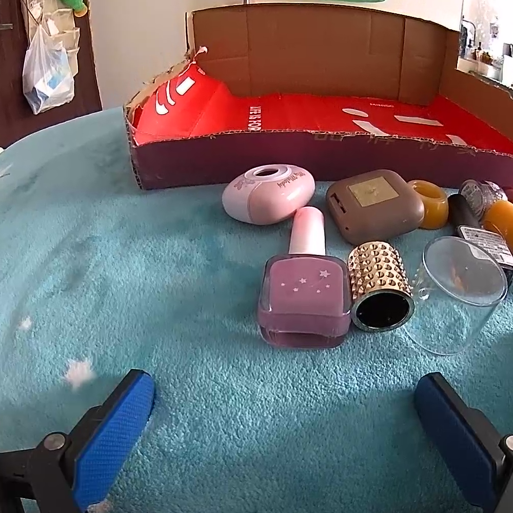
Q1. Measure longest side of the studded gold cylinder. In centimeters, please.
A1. Looks like 3.9 centimeters.

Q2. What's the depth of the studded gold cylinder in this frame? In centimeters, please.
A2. Somewhere near 11.5 centimeters.

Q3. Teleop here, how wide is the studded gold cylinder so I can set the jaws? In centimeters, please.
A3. The studded gold cylinder: about 2.3 centimeters.

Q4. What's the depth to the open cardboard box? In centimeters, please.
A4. Looks like 19.6 centimeters.

